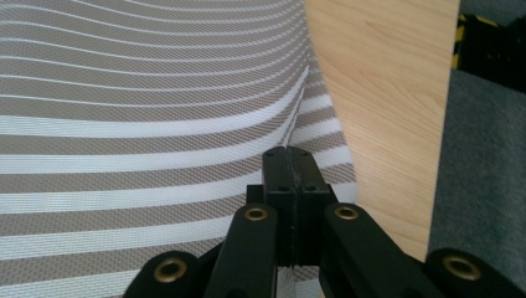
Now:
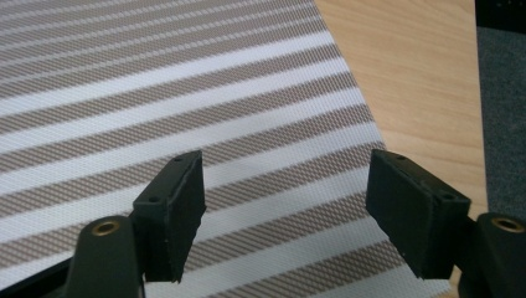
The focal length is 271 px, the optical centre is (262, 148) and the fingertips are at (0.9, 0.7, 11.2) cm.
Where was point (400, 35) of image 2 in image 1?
[382, 117]
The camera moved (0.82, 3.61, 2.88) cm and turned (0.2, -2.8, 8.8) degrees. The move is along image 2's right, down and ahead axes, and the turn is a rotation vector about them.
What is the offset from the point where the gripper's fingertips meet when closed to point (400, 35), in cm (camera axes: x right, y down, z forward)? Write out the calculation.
Match in image 1: (382, 117)
Lens distortion: small
Corrected for the turn = (382, 117) rotated by (-0.2, 2.8, -8.8) degrees = (392, 98)
Disparity in y = 98 - 35 = 63 px
Pixels from centre = 98 - 148 = -50 px
Depth = (focal length * move down - pixels from centre * move ahead) / disparity = (271 * 3.61 - (-50) * 2.88) / 63 = (978.31 - (-144)) / 63 = 1122.31 / 63 = 17.8 cm
Right of the camera = (x - centre x) * depth / focal length = (400 - 262) * 17.8 / 271 = 9.1 cm
Down from the camera = (y - centre y) * depth / focal length = (35 - 148) * 17.8 / 271 = -7.4 cm
Offset = (right, down, depth) - fingertips = (9.1, -7.4, 17.8) - (0.9, 0.7, 11.2) = (8.2, -8.1, 6.6) cm
Is that point where the fingertips would close? no
